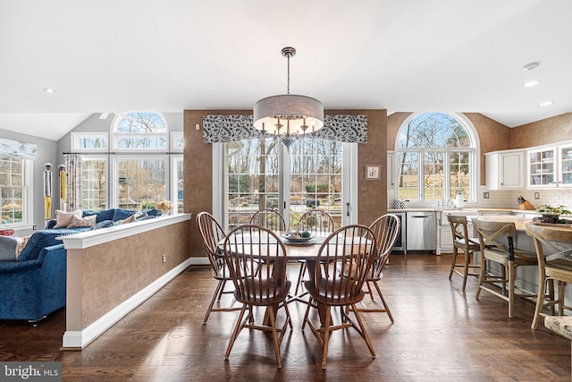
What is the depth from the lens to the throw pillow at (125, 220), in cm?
425.2
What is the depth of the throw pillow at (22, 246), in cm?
249.2
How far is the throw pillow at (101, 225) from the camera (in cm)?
371.3
